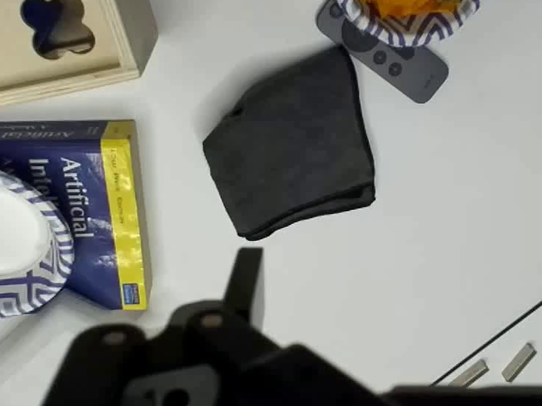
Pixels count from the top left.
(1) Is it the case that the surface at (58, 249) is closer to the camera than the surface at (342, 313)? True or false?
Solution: true
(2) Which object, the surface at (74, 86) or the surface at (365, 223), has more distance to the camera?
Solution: Of the surface at (74, 86) and the surface at (365, 223), the one farther from the camera is the surface at (365, 223).
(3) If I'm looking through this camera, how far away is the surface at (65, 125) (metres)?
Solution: Looking through the camera, the surface at (65, 125) is about 0.506 metres away.
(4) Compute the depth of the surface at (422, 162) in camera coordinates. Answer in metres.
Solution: The camera's distance to the surface at (422, 162) comes out to 0.565 metres.
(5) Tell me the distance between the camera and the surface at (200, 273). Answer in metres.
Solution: From the viewpoint of this photo, the surface at (200, 273) is 0.614 metres away.
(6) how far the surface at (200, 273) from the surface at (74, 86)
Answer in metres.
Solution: The segment joining the surface at (200, 273) and the surface at (74, 86) has a length of 0.262 metres.
